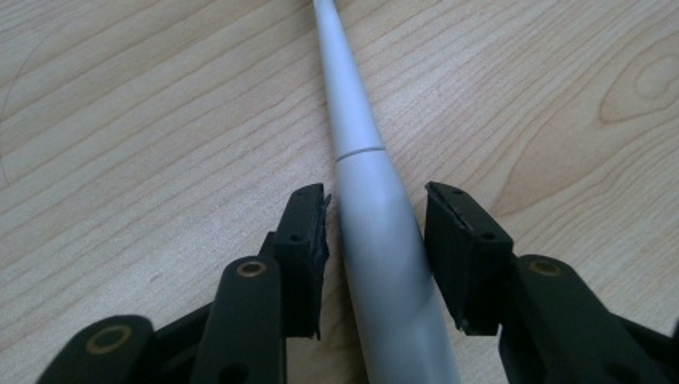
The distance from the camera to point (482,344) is 0.110 metres.
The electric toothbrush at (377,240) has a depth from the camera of 0.087 metres.
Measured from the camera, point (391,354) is 0.081 metres away.
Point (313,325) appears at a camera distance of 0.076 metres.
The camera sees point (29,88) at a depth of 0.116 metres.
